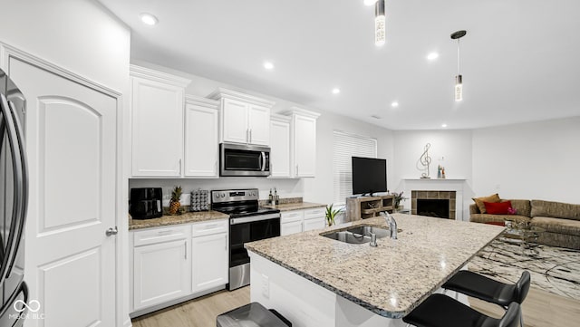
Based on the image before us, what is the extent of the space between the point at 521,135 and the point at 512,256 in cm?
354

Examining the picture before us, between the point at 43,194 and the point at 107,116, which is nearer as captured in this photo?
the point at 43,194

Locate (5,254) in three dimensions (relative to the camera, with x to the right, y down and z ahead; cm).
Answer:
(-91, 29, 79)

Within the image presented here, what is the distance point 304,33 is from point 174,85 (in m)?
1.50

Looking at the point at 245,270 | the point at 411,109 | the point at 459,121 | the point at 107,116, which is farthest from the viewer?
the point at 459,121

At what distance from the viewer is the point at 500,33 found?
2221 mm

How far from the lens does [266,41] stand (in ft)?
7.89

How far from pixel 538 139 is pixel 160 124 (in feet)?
26.3

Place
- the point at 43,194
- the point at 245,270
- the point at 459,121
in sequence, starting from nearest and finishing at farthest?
1. the point at 43,194
2. the point at 245,270
3. the point at 459,121

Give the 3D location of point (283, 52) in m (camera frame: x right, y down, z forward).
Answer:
(-0.07, -1.19, 2.62)

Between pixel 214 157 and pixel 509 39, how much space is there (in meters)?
3.28

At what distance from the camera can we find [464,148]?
22.3 feet

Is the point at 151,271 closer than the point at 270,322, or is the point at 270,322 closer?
the point at 270,322

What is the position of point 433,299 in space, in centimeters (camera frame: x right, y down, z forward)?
(88, 83, 151)

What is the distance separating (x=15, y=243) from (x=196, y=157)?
213cm

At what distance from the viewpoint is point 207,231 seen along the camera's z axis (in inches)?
106

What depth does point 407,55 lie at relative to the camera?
8.69 feet

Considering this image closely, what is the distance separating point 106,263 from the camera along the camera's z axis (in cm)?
192

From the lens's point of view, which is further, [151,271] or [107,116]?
[151,271]

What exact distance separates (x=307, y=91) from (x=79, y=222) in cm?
318

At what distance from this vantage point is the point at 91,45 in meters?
1.81

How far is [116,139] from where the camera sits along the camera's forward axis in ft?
6.64

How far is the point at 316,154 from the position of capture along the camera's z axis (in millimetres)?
4844
